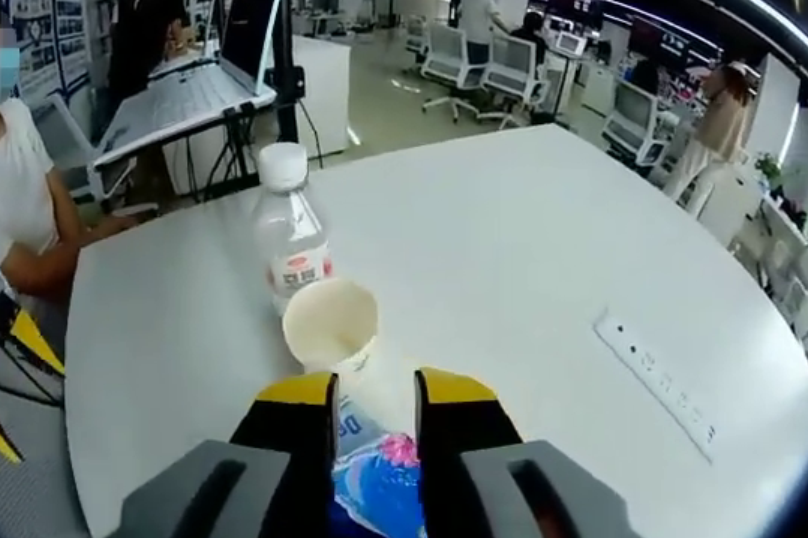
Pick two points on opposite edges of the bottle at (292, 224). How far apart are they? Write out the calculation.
Actual size ≈ 4.8 cm
Edge pixels: (256, 234), (321, 217)
Size in the image = √((321 − 256)² + (234 − 217)²) = 67 px
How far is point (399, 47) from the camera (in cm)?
448.0
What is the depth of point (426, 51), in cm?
279.8
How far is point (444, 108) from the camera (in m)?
3.001
